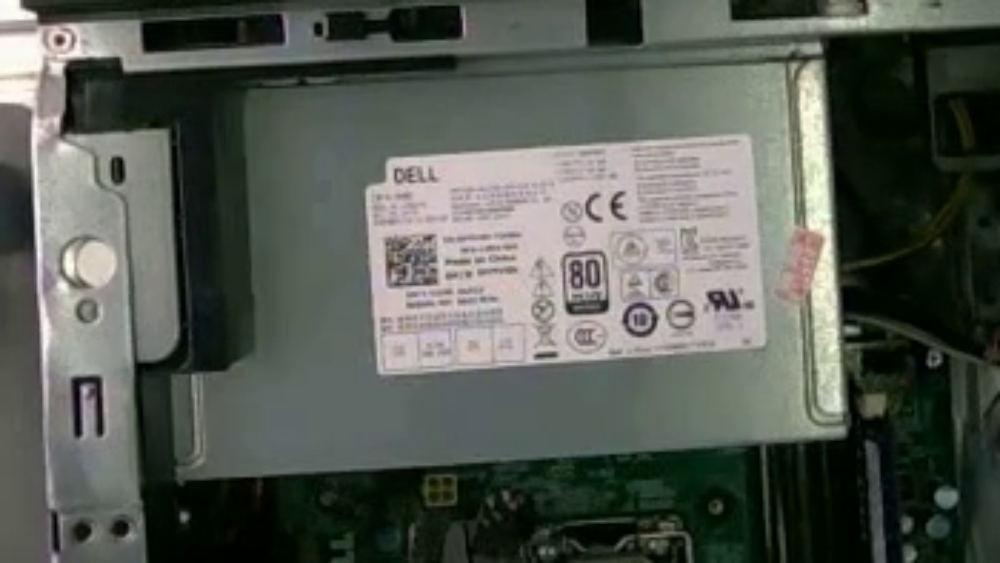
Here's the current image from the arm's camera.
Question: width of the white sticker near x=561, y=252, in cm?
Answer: 4.2 cm

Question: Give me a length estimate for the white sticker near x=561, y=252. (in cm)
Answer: 7.6 cm

